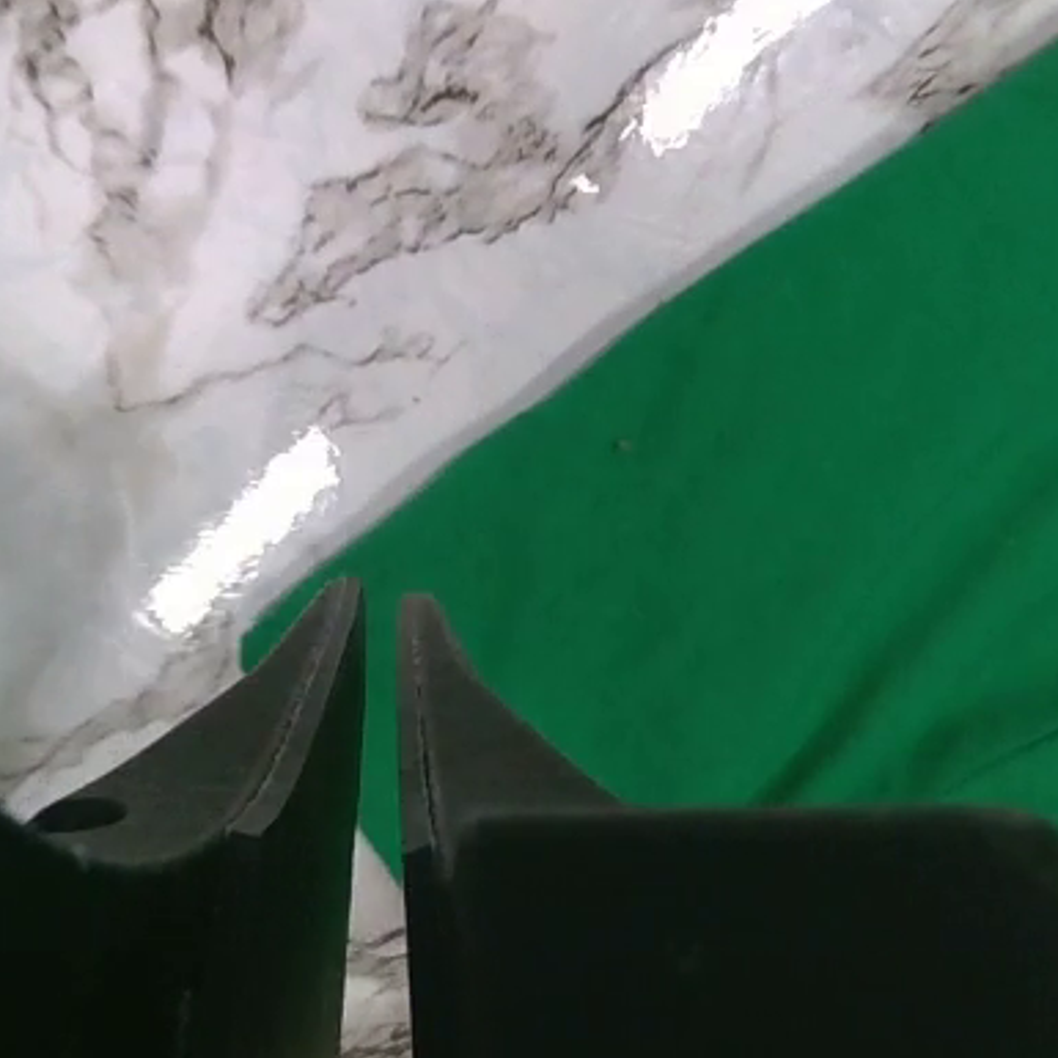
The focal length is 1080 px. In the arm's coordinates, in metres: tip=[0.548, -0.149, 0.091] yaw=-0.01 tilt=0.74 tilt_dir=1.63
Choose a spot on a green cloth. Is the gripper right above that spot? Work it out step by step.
Green cloth: pixel (916, 515)
Spot straight below the gripper: (404, 538)
Error right in the picture ≈ 0.095 m
Error up in the picture ≈ 0.005 m
Picture right, in the arm's axes = (cos(yaw), sin(yaw)) = (cos(-0.01), sin(-0.01)) = (1.000, -0.010)
Picture up, in the arm's axes = (-sin(yaw), cos(yaw)) = (0.010, 1.000)
Move = error right · picture right + error up · picture up = 0.095 · (1.000, -0.010) + 0.005 · (0.010, 1.000) = (0.095, 0.004) m
New position = tip + move = (0.548, -0.149) + (0.095, 0.004) = (0.643, -0.145) m
Distance to move = √(0.095² + 0.004²) = 0.095 m
Lined up (within 0.02 m)? 0.095 ≥ 0.02, so no
